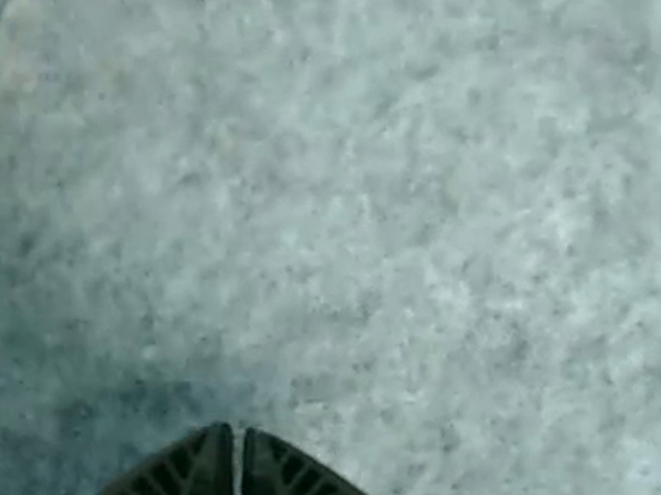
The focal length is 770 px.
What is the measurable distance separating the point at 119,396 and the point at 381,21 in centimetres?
8.5

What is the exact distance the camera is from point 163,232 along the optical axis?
0.142 meters

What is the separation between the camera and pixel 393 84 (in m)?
0.147

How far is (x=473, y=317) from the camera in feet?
0.449

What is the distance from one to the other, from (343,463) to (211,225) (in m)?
0.049

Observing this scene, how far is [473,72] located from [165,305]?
0.071 m

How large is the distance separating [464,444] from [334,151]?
0.188ft

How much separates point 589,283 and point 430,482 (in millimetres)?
44

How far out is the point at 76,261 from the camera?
0.465ft

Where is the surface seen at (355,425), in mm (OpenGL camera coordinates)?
(4, -31, -133)

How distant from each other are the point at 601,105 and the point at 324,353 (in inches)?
2.63

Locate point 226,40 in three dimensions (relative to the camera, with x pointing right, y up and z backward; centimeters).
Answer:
(-2.0, 3.9, -15.0)

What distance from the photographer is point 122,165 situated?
14.6 centimetres

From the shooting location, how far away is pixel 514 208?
0.462 feet

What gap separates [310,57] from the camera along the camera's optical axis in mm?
148

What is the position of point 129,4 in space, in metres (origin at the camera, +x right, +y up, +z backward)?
(-0.039, 0.047, -0.153)

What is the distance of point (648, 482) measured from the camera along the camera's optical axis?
12.9 cm

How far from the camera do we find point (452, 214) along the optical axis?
5.55 inches
